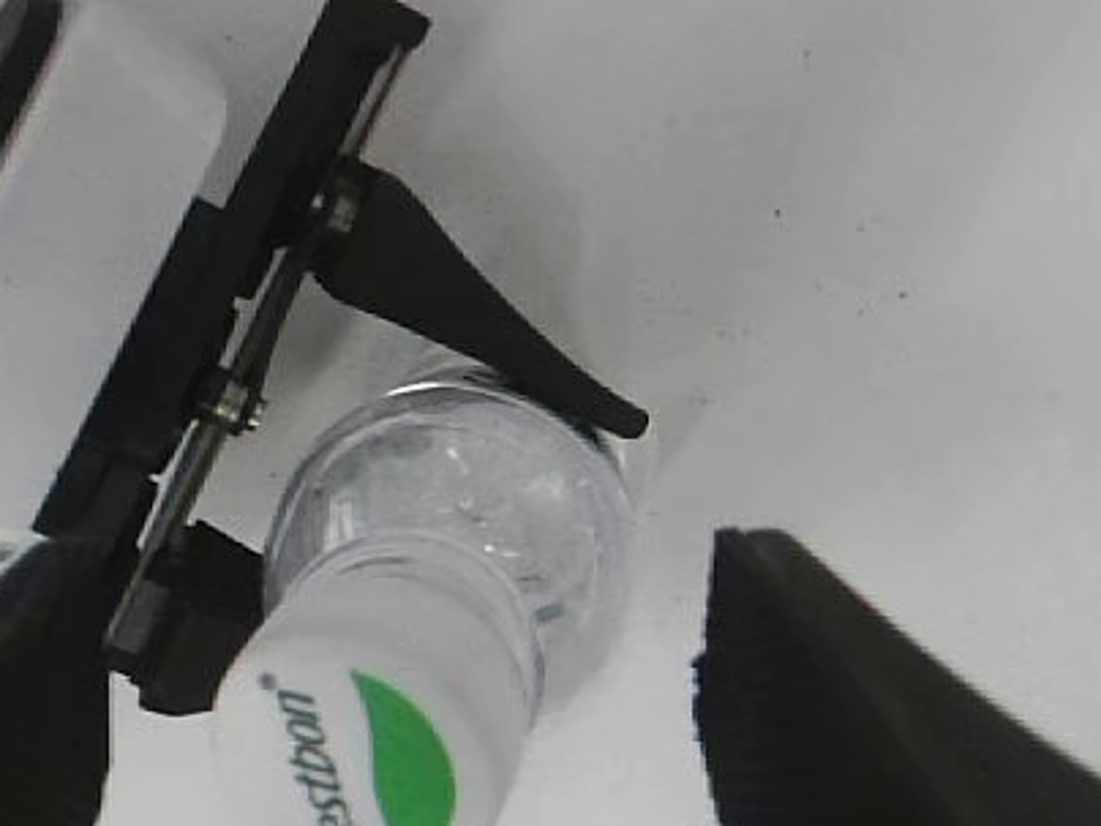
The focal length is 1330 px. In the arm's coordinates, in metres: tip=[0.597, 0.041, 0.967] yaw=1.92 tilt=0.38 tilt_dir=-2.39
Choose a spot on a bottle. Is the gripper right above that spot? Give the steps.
Bottle: at (475, 502)
Going straight down, the gripper lands at: (446, 567)
Offset right in the image ~ -0.001 m
Offset up in the image ~ -0.002 m
Image right, in the arm's axes = (cos(yaw), sin(yaw)) = (cos(1.92), sin(1.92)) = (-0.342, 0.940)
Image up, in the arm's axes = (-sin(yaw), cos(yaw)) = (-0.940, -0.342)
Move = offset right * image right + offset up * image up = -0.001 * (-0.342, 0.940) + (-0.002) * (-0.940, -0.342) = (0.002, 0.000) m
New position = tip + move = (0.597, 0.041) + (0.002, 0.000) = (0.599, 0.041) m
Distance to move = sqrt(0.002**2 + 0.000**2) = 0.002 m
Lined up (within 0.02 m)? 0.002 < 0.02, so yes
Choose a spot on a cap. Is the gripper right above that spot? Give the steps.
Cap: at (371, 770)
Going straight down, the gripper lands at: (446, 567)
Offset right in the image ~ -0.007 m
Offset up in the image ~ -0.018 m
Image right, in the arm's axes = (cos(yaw), sin(yaw)) = (cos(1.92), sin(1.92)) = (-0.342, 0.940)
Image up, in the arm's axes = (-sin(yaw), cos(yaw)) = (-0.940, -0.342)
Move = offset right * image right + offset up * image up = -0.007 * (-0.342, 0.940) + (-0.018) * (-0.940, -0.342) = (0.019, 0.000) m
New position = tip + move = (0.597, 0.041) + (0.019, 0.000) = (0.616, 0.041) m
Distance to move = sqrt(0.019**2 + 0.000**2) = 0.019 m
Lined up (within 0.02 m)? 0.019 < 0.02, so yes
